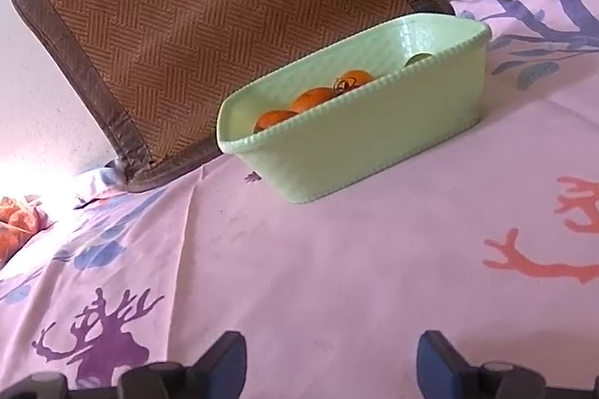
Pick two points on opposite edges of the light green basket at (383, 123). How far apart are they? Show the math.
Real span: about 14.9 cm
Edge pixels: (242, 158), (486, 49)
Span in the image = sqrt((486 - 242)^2 + (158 - 49)^2) = 267 px
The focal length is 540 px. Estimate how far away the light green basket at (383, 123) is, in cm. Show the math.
Depth = focal length * real span / span in the image = 540 * 14.9 / 267 = 30.1 cm
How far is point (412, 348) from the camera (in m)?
0.190
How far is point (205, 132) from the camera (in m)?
0.558
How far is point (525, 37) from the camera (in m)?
0.418
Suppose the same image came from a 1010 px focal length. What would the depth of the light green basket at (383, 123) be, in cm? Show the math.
Depth = focal length * real span / span in the image = 1010 * 14.9 / 267 = 56.4 cm
